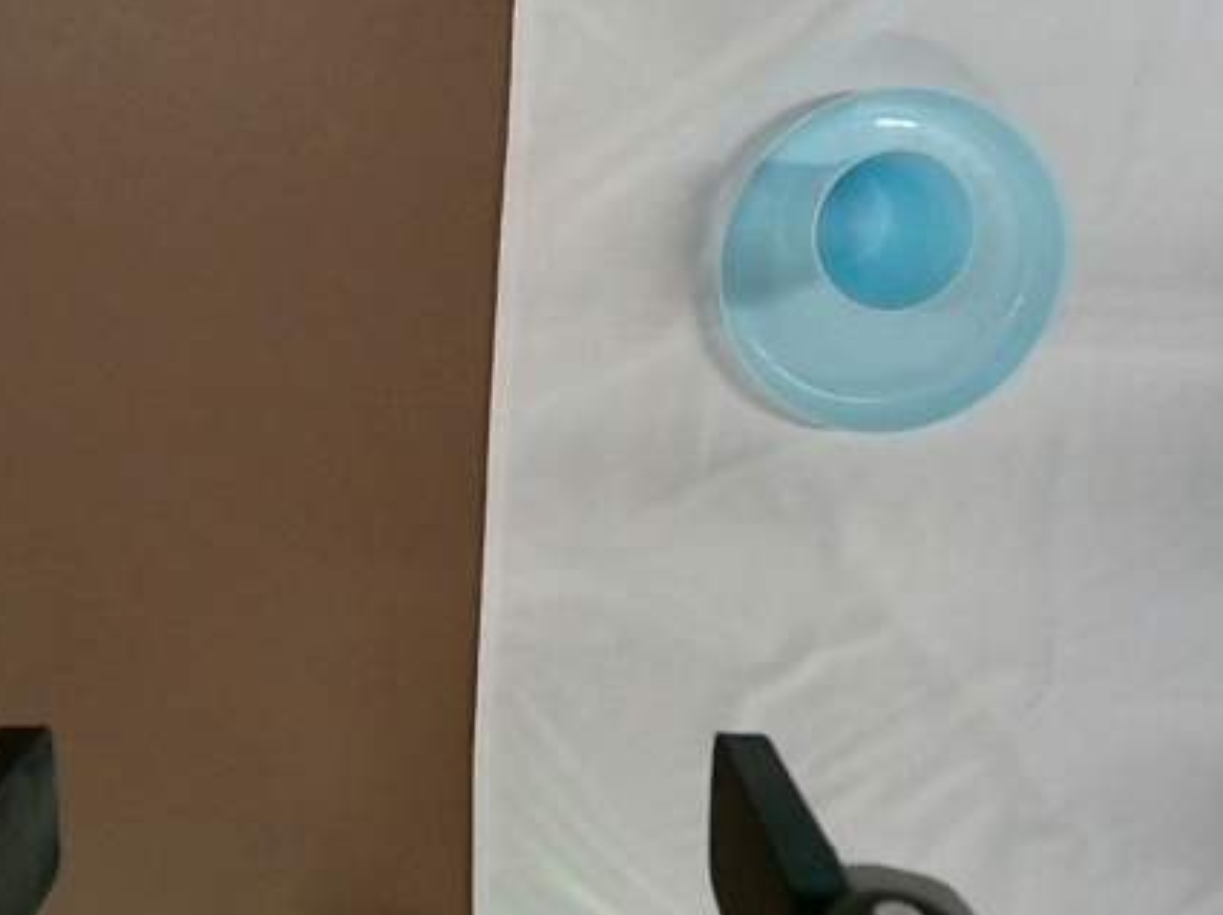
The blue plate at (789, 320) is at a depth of 23.8 inches.
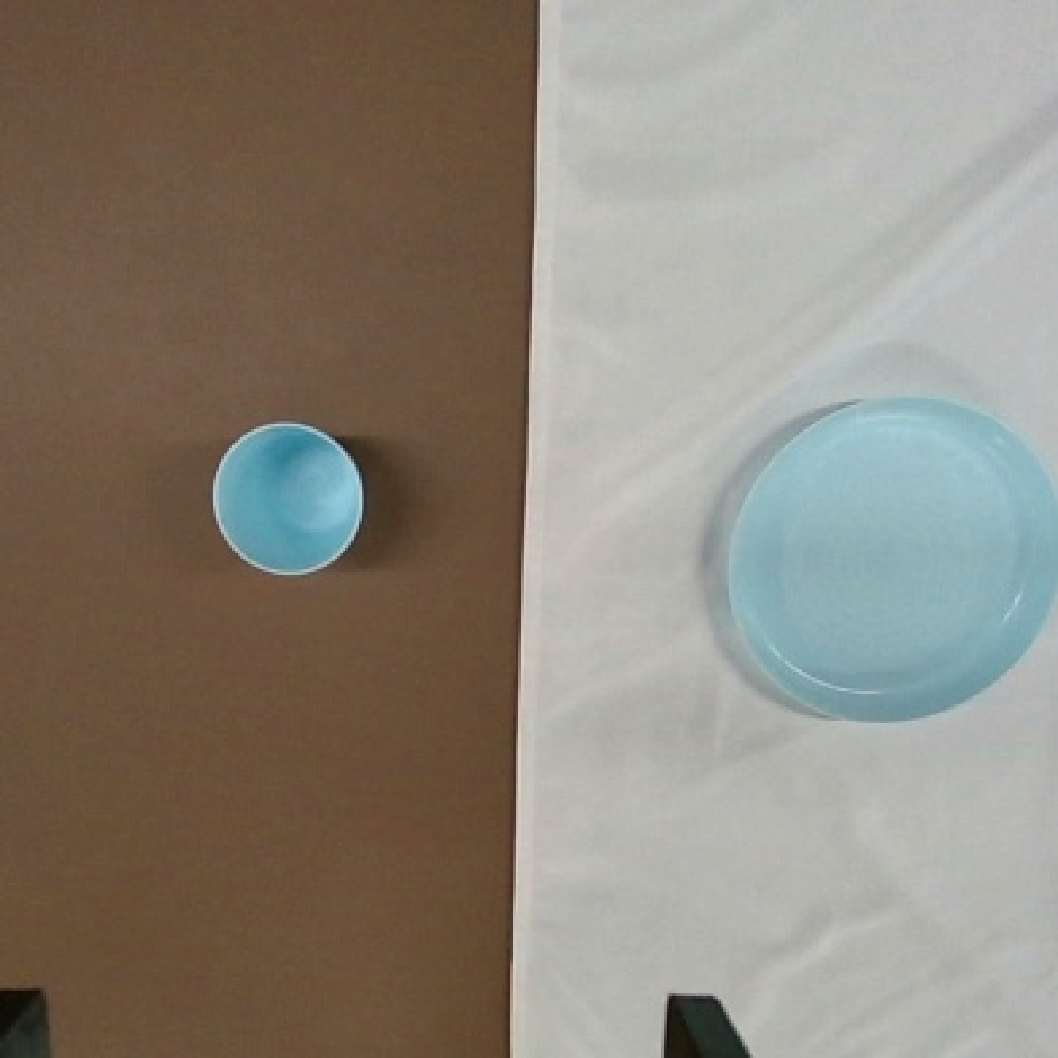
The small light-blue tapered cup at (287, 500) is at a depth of 23.8 inches.
